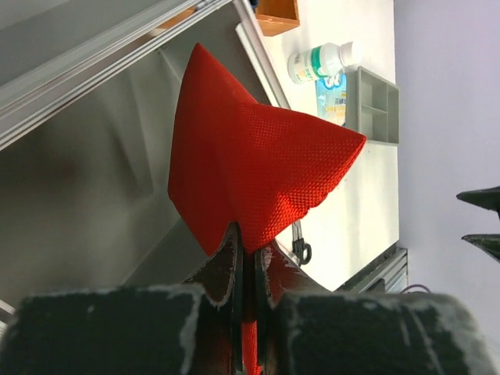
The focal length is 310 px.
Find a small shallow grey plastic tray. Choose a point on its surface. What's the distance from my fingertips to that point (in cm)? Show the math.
Where the fingertips would meet: at (249, 226), depth ≈ 14.9 cm
Small shallow grey plastic tray: at (372, 111), depth ≈ 65.4 cm
Ahead = object depth - fingertip depth = 65.4 - 14.9 = 50.5 cm
Right of the fingertips ≈ 25.5 cm
Down from the fingertips ≈ -18.2 cm
Distance = sqrt(ahead^2 + right^2 + down^2) = sqrt(50.5^2 + 25.5^2 + (-18.2)^2) = 59.4 cm
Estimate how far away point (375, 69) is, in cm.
70.7
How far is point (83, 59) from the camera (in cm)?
14.2
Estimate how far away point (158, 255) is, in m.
0.288
